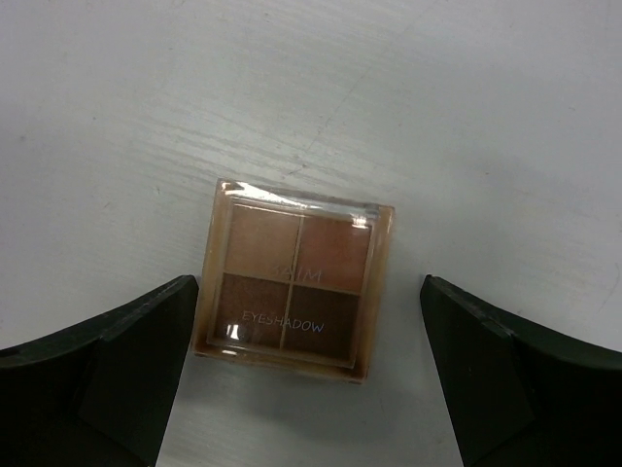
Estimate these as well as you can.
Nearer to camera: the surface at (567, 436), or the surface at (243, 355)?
the surface at (567, 436)
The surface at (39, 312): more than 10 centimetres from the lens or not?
yes
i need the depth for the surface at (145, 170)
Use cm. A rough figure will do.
roughly 15 centimetres
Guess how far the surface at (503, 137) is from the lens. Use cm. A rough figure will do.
roughly 15 centimetres
